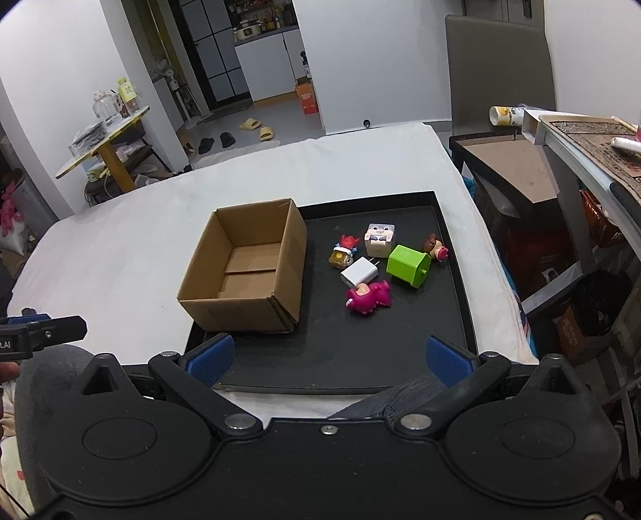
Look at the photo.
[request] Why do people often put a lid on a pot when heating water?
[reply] A lid keeps heat in, so the water boils faster.
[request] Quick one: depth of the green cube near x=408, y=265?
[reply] 39.8 cm
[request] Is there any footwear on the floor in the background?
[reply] Yes, there are slippers or sandals on the floor.
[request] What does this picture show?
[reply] It shows an empty cardboard box and several small toys on a black tray, with black robot gripper parts in the foreground.
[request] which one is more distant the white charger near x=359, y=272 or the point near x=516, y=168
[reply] the point near x=516, y=168
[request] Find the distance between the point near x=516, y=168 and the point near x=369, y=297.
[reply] 51.9 cm
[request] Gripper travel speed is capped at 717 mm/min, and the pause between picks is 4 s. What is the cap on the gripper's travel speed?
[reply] The gripper's travel speed is capped at 717 mm/min.
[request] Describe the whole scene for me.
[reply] A white-covered table holds a black tray with an open cardboard box and a group of small colourful toys on it. Black gripper parts with blue tips fill the bottom of the view. Behind the table are a chair, a cluttered side table and a doorway with footwear on the floor.
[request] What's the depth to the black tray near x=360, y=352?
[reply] 38.0 cm
